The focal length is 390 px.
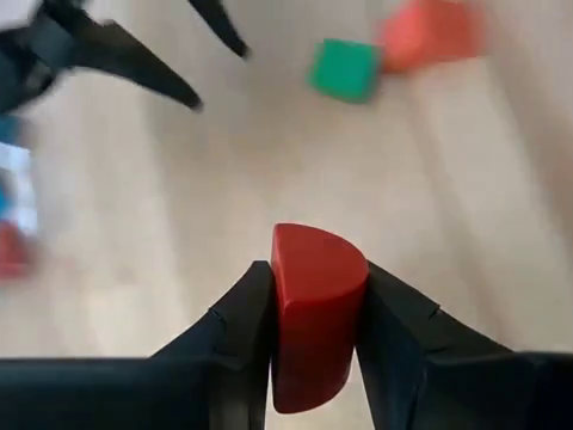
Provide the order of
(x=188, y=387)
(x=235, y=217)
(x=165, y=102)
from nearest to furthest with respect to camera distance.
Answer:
(x=188, y=387), (x=235, y=217), (x=165, y=102)

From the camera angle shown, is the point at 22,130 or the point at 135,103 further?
the point at 22,130

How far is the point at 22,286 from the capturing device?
351 millimetres

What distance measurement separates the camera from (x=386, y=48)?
0.761 ft

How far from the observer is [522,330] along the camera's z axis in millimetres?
204

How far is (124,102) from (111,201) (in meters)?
0.087

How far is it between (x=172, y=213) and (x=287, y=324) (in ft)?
0.772

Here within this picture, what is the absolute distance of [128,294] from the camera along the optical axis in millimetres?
303

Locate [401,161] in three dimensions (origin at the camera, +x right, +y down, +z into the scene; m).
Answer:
(0.069, -0.032, 0.237)

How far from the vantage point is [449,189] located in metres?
0.225

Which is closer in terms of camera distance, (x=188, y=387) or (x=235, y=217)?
(x=188, y=387)

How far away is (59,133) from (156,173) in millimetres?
131

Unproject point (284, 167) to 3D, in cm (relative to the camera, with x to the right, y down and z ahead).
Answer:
(-0.2, -3.2, 26.5)

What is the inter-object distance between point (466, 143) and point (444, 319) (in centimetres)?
17.9

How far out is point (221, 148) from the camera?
28.6cm

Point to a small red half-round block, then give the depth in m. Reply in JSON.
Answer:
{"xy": [319, 265], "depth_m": 0.089}

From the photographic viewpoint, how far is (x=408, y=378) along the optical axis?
0.064m

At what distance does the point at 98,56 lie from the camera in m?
0.199
